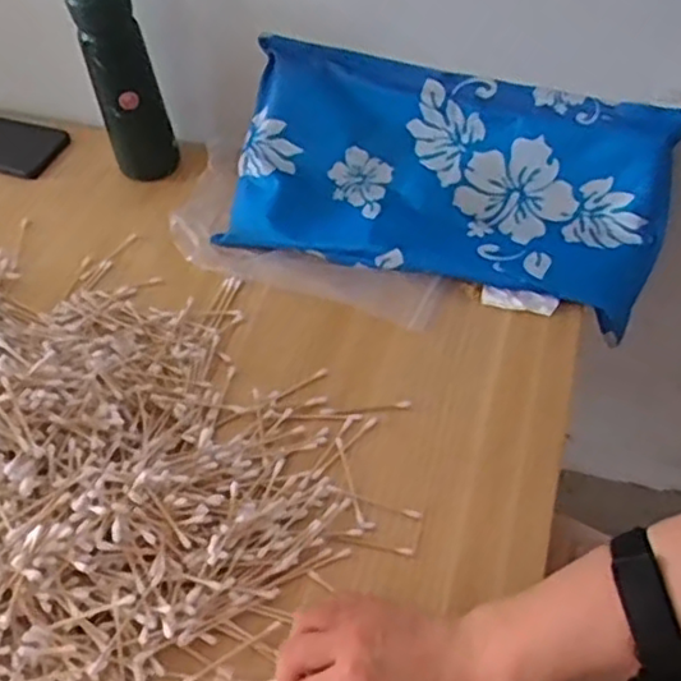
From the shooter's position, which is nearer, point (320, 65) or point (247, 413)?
point (247, 413)

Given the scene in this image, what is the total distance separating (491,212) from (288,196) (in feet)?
0.56

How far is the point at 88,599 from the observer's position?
0.46 meters

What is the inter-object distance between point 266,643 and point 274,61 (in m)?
0.46

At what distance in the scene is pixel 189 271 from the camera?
0.66 metres

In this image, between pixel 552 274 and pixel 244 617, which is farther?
pixel 552 274

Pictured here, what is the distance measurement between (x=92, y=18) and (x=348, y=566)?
0.47m

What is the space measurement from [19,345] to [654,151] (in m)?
0.50

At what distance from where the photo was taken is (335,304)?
61.6 cm

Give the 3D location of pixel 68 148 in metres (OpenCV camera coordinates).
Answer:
(-0.272, -0.192, 0.768)

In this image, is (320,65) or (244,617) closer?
(244,617)

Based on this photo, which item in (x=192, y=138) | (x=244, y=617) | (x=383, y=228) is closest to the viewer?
(x=244, y=617)

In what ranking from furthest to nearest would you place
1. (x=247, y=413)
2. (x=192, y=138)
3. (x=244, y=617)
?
1. (x=192, y=138)
2. (x=247, y=413)
3. (x=244, y=617)

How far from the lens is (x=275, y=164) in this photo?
2.173 ft

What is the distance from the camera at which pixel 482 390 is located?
0.56 meters

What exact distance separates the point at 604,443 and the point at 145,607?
610 millimetres

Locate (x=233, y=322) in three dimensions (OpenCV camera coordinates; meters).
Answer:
(-0.087, -0.015, 0.621)

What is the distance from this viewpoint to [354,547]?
506 millimetres

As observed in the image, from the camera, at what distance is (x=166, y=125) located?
2.336ft

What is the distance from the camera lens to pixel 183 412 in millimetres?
566

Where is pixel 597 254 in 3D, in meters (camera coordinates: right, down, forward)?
(0.201, -0.067, 0.598)

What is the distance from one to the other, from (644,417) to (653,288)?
7.47 inches

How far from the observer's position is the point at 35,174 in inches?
29.39
